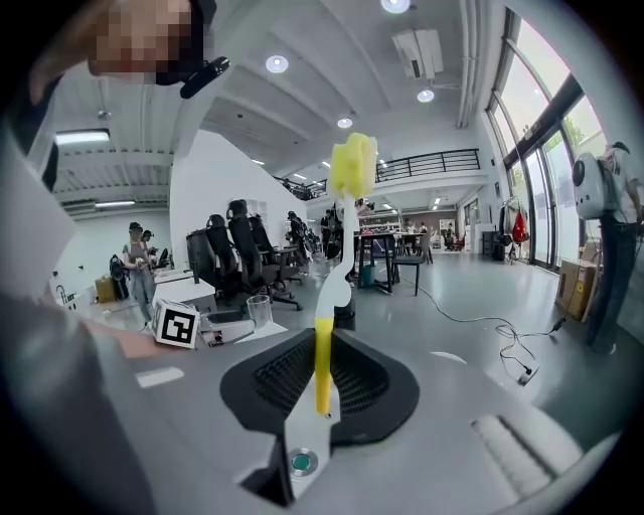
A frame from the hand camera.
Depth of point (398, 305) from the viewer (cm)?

It's about 144 centimetres away.

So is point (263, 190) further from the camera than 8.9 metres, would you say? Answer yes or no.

No.

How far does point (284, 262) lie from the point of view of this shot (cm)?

About 140 centimetres from the camera.

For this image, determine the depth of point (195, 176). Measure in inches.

90 inches, roughly.

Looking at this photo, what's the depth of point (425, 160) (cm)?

407 centimetres or so.

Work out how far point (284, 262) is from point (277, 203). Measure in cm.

It comes to 338 centimetres.

